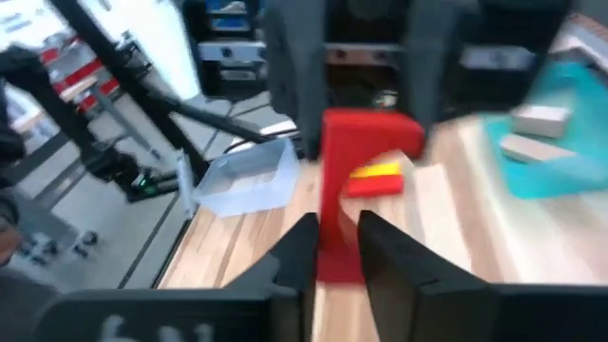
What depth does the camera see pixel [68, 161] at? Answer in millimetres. 3067 mm
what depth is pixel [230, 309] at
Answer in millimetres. 36 mm
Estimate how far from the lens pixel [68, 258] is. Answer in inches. 99.9 in
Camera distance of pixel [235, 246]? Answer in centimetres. 53.3 cm
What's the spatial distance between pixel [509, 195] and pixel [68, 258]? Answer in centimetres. 317.8 cm
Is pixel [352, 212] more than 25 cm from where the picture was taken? Yes
